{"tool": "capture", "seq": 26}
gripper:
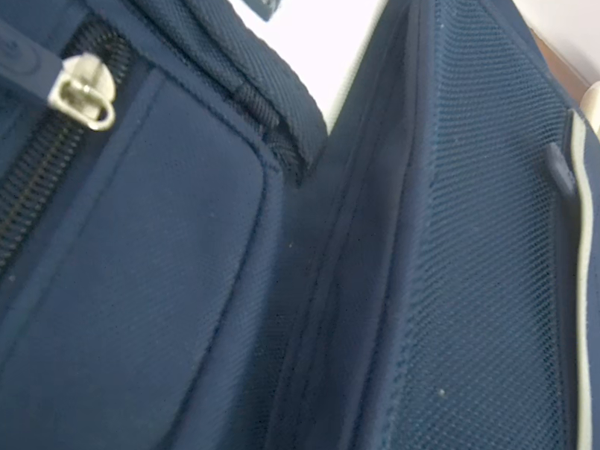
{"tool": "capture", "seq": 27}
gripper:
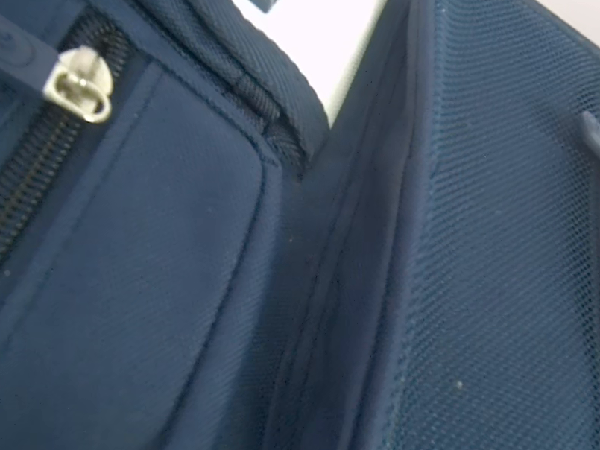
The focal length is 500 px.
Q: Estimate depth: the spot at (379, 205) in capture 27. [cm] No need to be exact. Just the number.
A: 12
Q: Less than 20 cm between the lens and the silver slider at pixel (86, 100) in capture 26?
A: yes
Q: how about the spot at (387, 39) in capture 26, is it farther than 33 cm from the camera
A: no
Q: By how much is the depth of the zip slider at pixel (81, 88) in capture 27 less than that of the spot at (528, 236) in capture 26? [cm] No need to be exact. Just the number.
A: 5
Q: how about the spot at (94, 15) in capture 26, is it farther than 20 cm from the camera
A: no
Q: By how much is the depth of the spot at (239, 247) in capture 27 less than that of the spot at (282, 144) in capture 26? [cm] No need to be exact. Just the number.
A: 2
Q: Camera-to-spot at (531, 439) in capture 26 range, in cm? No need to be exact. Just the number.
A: 12
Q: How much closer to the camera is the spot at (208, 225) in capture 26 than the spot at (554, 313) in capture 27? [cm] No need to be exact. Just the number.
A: 2
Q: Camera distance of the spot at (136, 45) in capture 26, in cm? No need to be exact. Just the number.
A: 11
